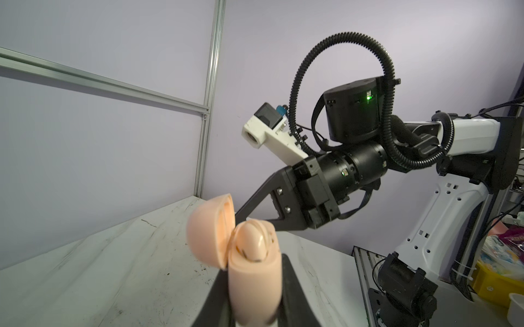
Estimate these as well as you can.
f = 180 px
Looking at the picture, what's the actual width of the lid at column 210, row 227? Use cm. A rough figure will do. Approximately 2 cm.
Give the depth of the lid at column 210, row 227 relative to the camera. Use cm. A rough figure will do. About 7 cm.
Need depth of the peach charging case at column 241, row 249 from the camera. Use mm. That's 71 mm.
